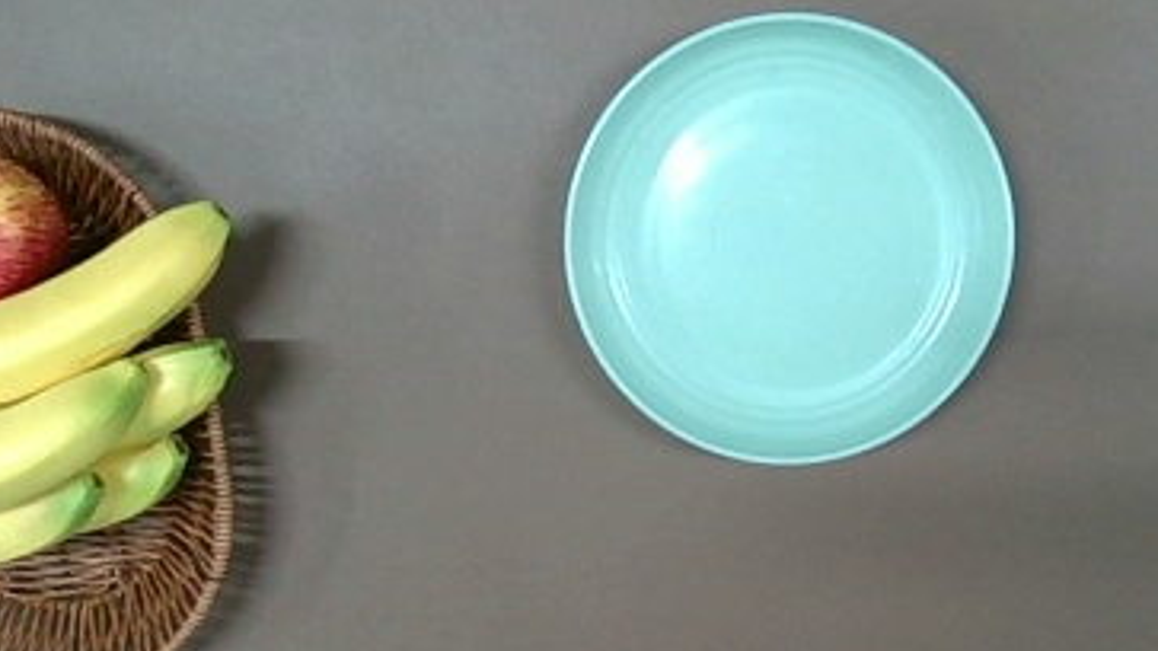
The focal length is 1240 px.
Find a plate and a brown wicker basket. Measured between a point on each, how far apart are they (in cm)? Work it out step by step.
Plate: pixel (792, 212), depth ~ 56.5 cm
Brown wicker basket: pixel (84, 617), depth ~ 60.5 cm
Difference across the image ~ 39.5 cm
Depth difference = 60.5 - 56.5 = 4.0 cm
Straight-line distance = sqrt(difference across the image**2 + depth difference**2) = sqrt(39.5**2 + 4.0**2) = 39.7 cm
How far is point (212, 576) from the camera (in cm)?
57.5
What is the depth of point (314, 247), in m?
0.580
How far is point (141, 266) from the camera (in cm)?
51.2
